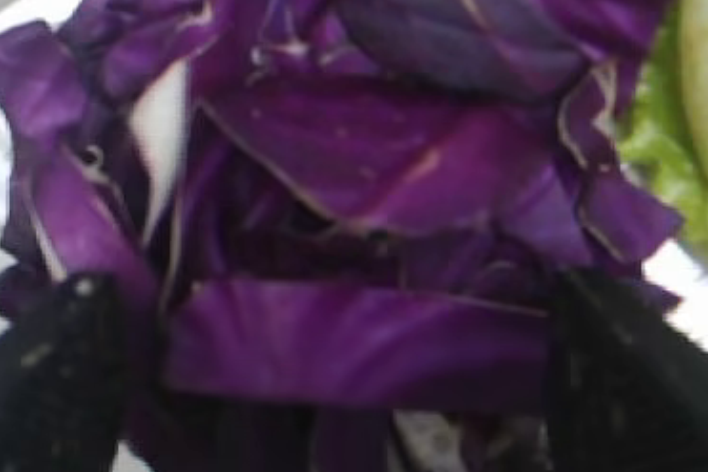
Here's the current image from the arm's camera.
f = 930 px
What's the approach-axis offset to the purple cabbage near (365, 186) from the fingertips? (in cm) 0.7
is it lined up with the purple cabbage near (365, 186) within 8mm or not No
